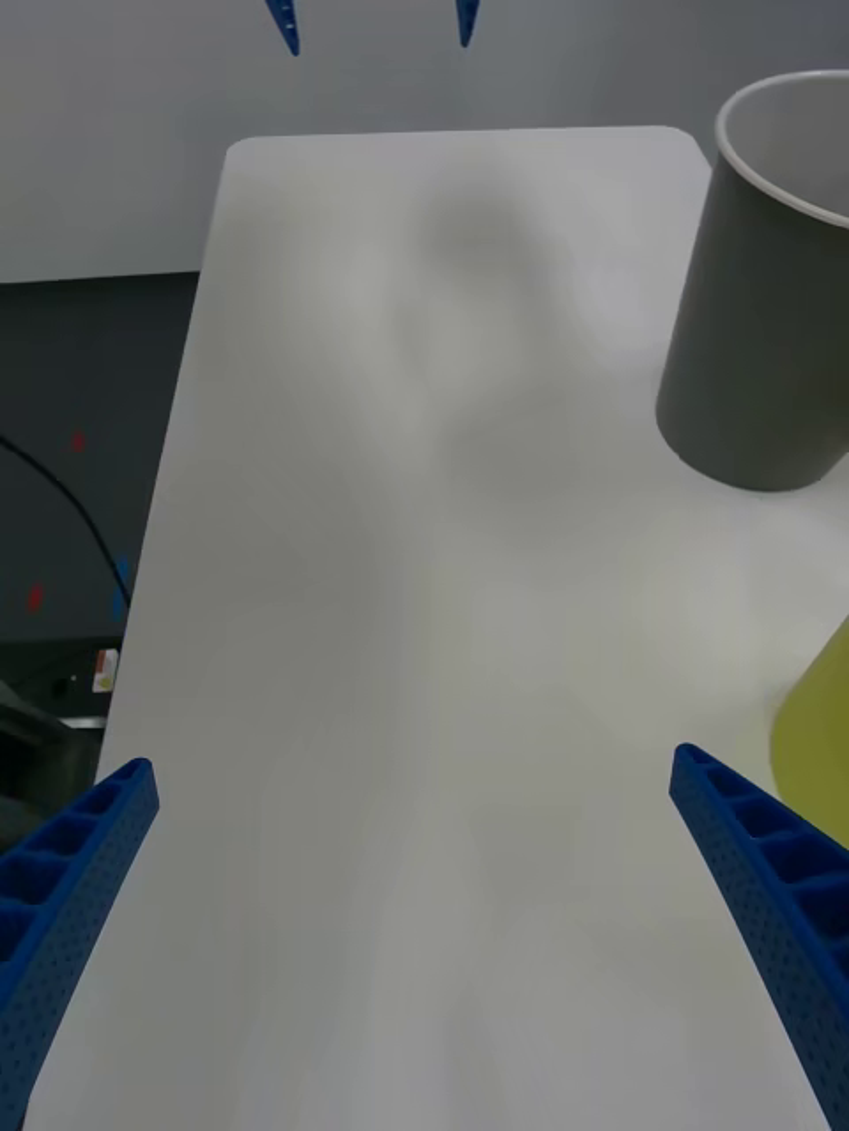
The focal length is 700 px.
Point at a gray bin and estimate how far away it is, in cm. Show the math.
Position in the image: (752, 338)
Opposite edges: (752, 85), (752, 490)
Size in pixels = 490 - 85 = 405 px
Actual size ≈ 27.9 cm
Depth = focal length · actual size / size in pixels = 700 · 27.9 / 405 = 48.2 cm
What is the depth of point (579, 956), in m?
0.374
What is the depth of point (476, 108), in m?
1.669
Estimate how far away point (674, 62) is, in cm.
163.0
